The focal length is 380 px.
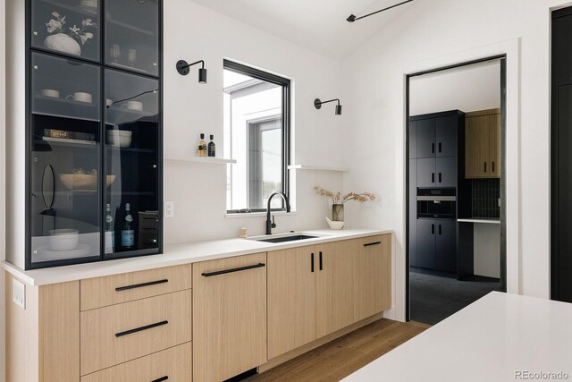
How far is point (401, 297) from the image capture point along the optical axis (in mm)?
3748

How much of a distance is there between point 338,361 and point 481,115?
8.61 feet

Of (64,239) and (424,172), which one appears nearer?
(64,239)

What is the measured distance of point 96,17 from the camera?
6.73ft

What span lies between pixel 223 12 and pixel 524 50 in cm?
238

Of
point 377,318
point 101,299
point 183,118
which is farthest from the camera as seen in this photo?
point 377,318

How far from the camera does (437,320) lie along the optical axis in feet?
11.8

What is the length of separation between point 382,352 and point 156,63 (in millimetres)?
2632

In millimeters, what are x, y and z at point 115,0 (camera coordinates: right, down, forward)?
(-947, -1058, 2133)

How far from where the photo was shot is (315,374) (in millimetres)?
2646

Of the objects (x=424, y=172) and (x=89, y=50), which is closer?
(x=89, y=50)

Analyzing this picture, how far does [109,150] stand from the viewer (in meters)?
2.09

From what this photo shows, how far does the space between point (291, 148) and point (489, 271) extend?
2.16 m

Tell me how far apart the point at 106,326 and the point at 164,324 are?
0.30 metres

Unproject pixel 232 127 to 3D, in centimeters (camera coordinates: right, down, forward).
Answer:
(-45, -54, 327)

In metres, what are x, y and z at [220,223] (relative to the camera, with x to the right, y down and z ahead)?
(-0.52, 0.25, 3.03)

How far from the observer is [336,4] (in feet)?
10.9

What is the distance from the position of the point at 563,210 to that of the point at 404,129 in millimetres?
1457

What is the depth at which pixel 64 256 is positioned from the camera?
6.28ft

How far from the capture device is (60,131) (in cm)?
193

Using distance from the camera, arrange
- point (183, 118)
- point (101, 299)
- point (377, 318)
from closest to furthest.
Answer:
point (101, 299)
point (183, 118)
point (377, 318)

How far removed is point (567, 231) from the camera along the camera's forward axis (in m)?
2.88
